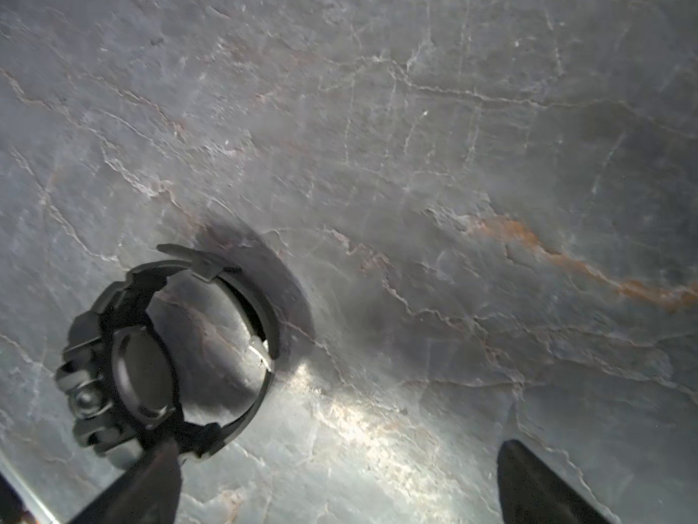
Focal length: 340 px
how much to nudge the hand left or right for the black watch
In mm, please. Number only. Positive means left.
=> 77
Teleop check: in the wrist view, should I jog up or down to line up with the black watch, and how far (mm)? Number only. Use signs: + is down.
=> -3
